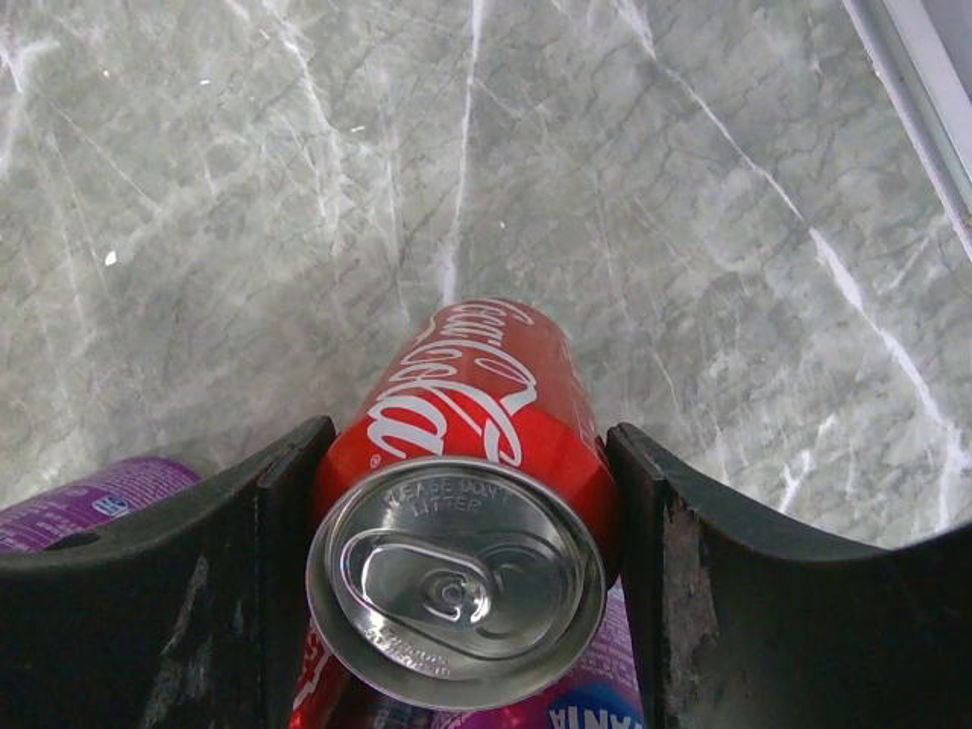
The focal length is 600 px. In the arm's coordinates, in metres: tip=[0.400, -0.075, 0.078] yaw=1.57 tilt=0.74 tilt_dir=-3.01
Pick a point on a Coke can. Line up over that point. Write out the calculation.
Coke can: at (467, 547)
Going straight down, the gripper lands at: (484, 427)
Error right in the image ≈ 0.004 m
Error up in the image ≈ -0.008 m
Image right, in the arm's axes = (cos(yaw), sin(yaw)) = (cos(1.57), sin(1.57)) = (0.001, 1.000)
Image up, in the arm's axes = (-sin(yaw), cos(yaw)) = (-1.000, 0.001)
Move = error right · image right + error up · image up = 0.004 · (0.001, 1.000) + (-0.008) · (-1.000, 0.001) = (0.008, 0.004) m
Goal = tip + move = (0.400, -0.075) + (0.008, 0.004) = (0.408, -0.071) m
Distance to move = √(0.008² + 0.004²) = 0.009 m
Lined up to begin with (within 0.02 m)? 0.009 < 0.02, so yes
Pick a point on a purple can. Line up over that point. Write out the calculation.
Purple can: at (129, 485)
Going straight down, the gripper lands at: (484, 427)
Error right in the image ≈ -0.130 m
Error up in the image ≈ -0.035 m
Image right, in the arm's axes = (cos(yaw), sin(yaw)) = (cos(1.57), sin(1.57)) = (0.001, 1.000)
Image up, in the arm's axes = (-sin(yaw), cos(yaw)) = (-1.000, 0.001)
Move = error right · image right + error up · image up = -0.130 · (0.001, 1.000) + (-0.035) · (-1.000, 0.001) = (0.035, -0.130) m
Goal = tip + move = (0.400, -0.075) + (0.035, -0.130) = (0.435, -0.205) m
Distance to move = √(0.035² + (-0.130)²) = 0.135 m
Lined up to begin with (within 0.02 m)? 0.135 ≥ 0.02, so no
